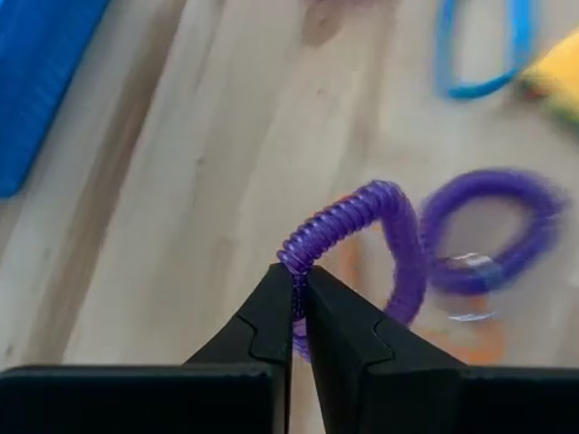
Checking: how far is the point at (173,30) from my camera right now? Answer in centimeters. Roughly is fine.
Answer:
~18cm.
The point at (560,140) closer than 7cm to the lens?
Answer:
No.
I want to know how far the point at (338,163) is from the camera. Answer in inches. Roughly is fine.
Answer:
~7in.
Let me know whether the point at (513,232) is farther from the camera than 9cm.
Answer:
Yes.
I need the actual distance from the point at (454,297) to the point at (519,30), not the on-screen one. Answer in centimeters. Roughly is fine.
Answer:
~11cm.
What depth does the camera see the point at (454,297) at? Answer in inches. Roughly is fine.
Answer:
~6in.
